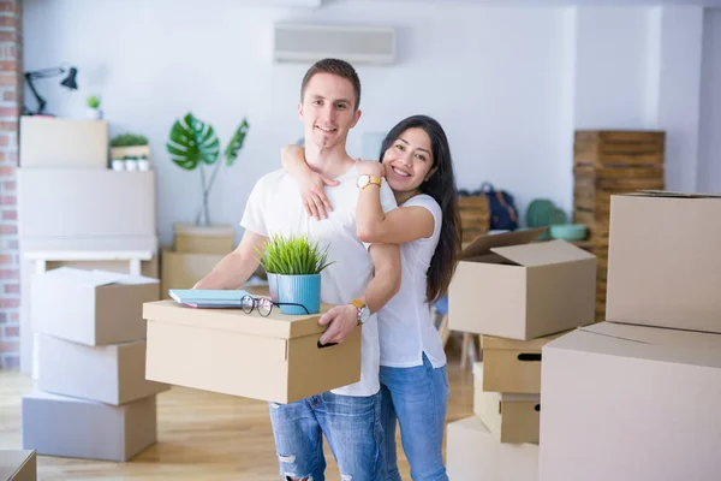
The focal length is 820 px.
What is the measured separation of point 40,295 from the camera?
3570mm

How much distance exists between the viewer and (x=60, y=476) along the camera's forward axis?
131 inches

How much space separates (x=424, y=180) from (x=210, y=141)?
3.99 meters

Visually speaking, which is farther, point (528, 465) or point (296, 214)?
point (528, 465)

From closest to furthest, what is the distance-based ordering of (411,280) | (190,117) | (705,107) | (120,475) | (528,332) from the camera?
(411,280), (528,332), (120,475), (190,117), (705,107)

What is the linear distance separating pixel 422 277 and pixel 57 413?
85.6 inches

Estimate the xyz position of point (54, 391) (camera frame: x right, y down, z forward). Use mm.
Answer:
(-1332, 657, 3592)

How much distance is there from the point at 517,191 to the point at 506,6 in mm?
1388

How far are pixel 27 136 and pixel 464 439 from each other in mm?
3504

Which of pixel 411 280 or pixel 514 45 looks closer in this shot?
pixel 411 280

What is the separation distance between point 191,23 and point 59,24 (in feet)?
2.92

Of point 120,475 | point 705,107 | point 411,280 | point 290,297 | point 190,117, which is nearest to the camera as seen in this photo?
point 290,297

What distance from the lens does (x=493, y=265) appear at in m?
2.60

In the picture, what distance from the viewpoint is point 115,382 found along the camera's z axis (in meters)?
3.44

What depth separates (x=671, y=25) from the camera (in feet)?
20.0

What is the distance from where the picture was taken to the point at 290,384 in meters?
1.54

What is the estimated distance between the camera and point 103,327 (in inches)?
134

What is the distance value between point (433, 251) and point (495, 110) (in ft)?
14.4

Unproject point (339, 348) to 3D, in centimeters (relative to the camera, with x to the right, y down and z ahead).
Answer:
(-4, 22, 167)

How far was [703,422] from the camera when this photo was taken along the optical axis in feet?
4.63

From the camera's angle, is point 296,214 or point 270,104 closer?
point 296,214

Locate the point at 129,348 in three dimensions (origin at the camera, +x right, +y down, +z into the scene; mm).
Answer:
(-973, 453, 3471)

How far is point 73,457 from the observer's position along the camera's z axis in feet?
11.7
